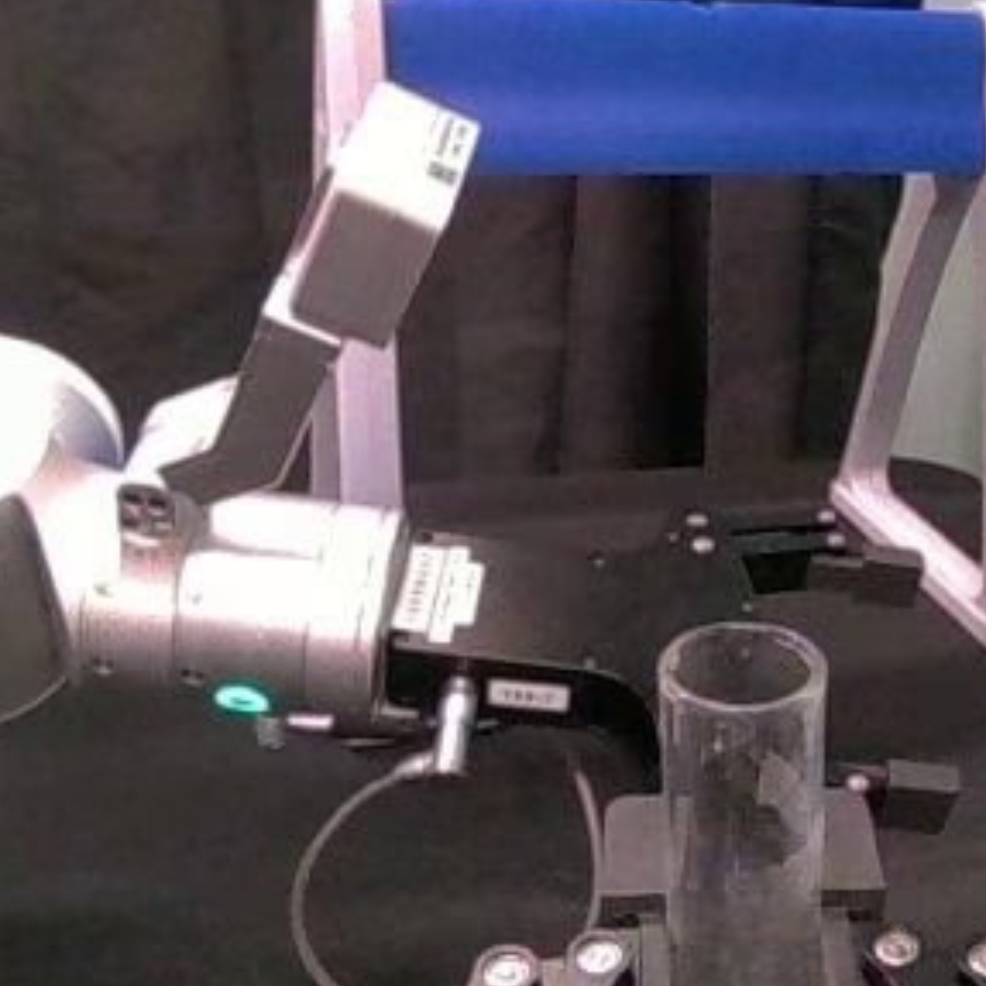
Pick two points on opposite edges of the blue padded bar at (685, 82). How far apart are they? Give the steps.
Physical size ≈ 6.7 cm
Opposite edges: (685, 1), (685, 173)
Size in the image = 173 − 1 = 172 px
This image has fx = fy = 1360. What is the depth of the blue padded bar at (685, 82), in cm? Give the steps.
Depth = focal length × physical size / size in the image = 1360 × 6.7 / 172 = 53.0 cm
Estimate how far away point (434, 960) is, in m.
0.406
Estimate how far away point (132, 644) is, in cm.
33.7
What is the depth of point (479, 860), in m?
0.452
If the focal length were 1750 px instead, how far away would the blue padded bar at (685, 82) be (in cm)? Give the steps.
Depth = focal length × physical size / size in the image = 1750 × 6.7 / 172 = 68.2 cm
